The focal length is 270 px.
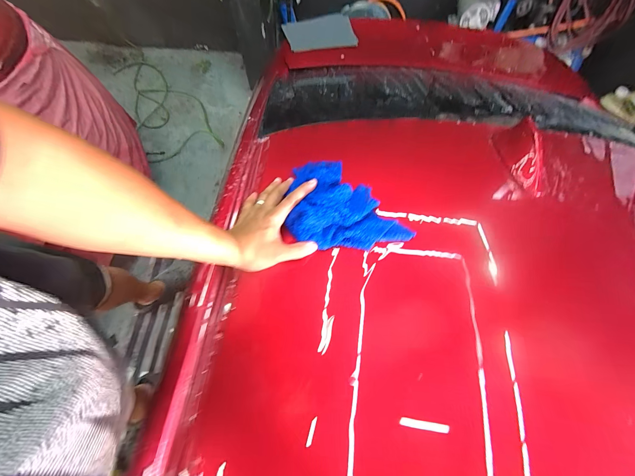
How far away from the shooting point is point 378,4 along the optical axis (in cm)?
221.6

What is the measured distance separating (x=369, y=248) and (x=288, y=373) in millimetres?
387

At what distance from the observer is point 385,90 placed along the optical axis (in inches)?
30.02

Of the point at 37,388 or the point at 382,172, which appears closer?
the point at 37,388

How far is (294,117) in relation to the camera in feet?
2.239

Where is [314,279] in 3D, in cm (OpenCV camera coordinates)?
(-0.7, 10.8, 69.6)

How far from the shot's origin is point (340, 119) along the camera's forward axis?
633 millimetres

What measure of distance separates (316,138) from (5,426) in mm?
625

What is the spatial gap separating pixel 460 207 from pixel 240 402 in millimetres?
618

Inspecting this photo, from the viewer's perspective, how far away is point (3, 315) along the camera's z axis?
18.4cm

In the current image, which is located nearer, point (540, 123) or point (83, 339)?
point (83, 339)

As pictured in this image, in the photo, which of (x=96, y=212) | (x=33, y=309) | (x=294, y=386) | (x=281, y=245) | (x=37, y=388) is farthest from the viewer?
(x=294, y=386)

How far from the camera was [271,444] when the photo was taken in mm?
524

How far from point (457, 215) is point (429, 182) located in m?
0.096

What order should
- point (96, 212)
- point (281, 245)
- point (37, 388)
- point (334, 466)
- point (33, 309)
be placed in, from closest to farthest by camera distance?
point (37, 388), point (33, 309), point (96, 212), point (281, 245), point (334, 466)

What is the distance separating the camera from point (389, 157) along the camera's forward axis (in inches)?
25.29

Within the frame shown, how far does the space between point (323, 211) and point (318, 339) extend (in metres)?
0.394

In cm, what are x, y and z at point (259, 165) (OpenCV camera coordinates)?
(-12.4, -15.4, 57.7)

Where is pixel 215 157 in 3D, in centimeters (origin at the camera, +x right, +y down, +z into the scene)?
(-89.6, -70.5, 238.0)

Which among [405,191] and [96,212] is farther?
[405,191]

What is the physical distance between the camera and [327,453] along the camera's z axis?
20.61 inches

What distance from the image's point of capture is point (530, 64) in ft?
4.003

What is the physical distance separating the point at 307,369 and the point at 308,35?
1468mm
